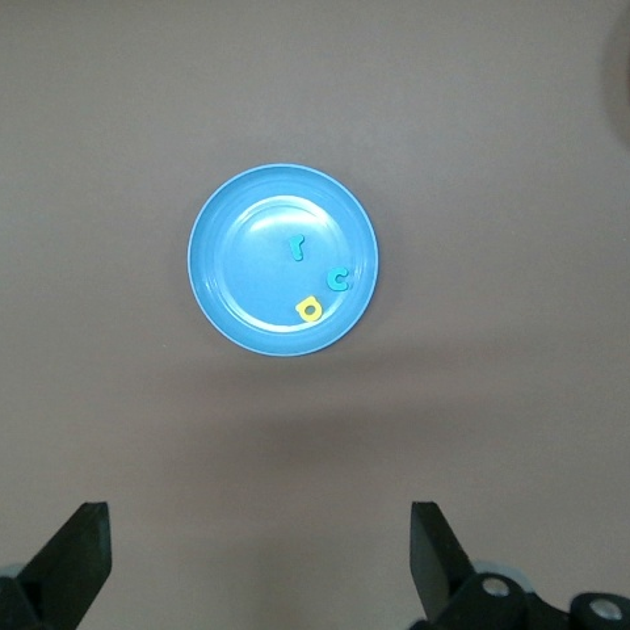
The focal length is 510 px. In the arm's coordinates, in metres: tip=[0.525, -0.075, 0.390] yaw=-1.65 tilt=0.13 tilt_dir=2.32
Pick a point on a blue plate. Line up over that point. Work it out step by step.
Blue plate: at (282, 248)
Going straight down, the gripper lands at: (316, 311)
Gap right in the image: about -0.034 m
Gap up in the image: about 0.067 m
Image right, in the arm's axes = (cos(yaw), sin(yaw)) = (cos(-1.65), sin(-1.65)) = (-0.079, -0.997)
Image up, in the arm's axes = (-sin(yaw), cos(yaw)) = (0.997, -0.079)
Move = gap right * image right + gap up * image up = -0.034 * (-0.079, -0.997) + 0.067 * (0.997, -0.079) = (0.069, 0.029) m
Goal = tip + move = (0.525, -0.075) + (0.069, 0.029) = (0.594, -0.046) m
Length of the move = sqrt(0.069^2 + 0.029^2) = 0.075 m
Lined up to begin with (within 0.02 m)? 0.075 >= 0.02, so no
